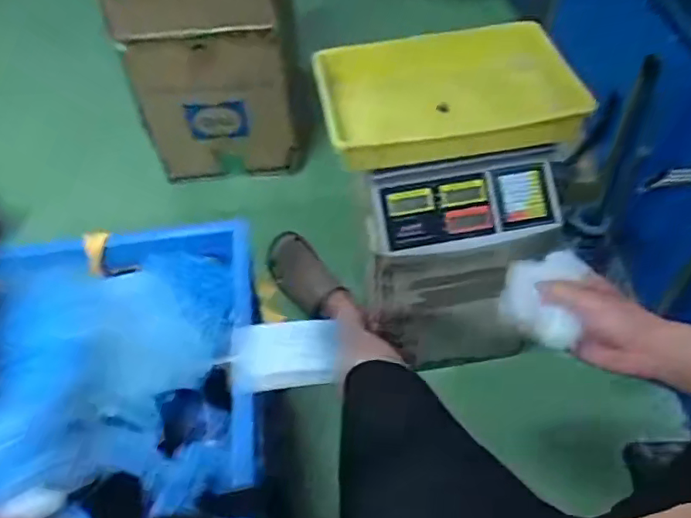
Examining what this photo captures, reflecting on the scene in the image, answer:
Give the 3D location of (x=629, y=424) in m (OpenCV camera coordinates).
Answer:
(0.594, 0.345, 1.177)

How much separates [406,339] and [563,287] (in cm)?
52.9

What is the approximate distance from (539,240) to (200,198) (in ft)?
3.50

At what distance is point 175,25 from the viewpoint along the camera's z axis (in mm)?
1176

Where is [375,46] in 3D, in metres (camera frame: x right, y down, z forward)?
(0.047, -0.332, 0.881)

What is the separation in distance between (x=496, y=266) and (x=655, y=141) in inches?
19.25

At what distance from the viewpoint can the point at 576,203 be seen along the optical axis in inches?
53.72

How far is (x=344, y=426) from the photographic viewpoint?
649 millimetres

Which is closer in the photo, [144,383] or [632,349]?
[632,349]

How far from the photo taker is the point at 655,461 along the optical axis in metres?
0.98

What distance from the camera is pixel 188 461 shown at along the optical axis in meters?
0.65

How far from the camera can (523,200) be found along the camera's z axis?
829 millimetres

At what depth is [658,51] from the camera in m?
0.96

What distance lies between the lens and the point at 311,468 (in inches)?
27.74

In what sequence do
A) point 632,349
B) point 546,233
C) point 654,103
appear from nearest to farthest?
point 632,349, point 546,233, point 654,103

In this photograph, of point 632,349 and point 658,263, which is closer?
point 632,349

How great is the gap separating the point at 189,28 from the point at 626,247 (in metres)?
1.06

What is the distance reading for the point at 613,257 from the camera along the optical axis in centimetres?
125.7

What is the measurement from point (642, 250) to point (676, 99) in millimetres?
318

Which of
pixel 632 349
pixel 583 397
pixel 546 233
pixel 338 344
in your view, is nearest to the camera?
pixel 338 344

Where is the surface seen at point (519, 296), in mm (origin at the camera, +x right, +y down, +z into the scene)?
(172, 37, 560)

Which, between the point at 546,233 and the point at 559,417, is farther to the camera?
the point at 559,417

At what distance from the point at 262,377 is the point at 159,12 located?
3.252ft
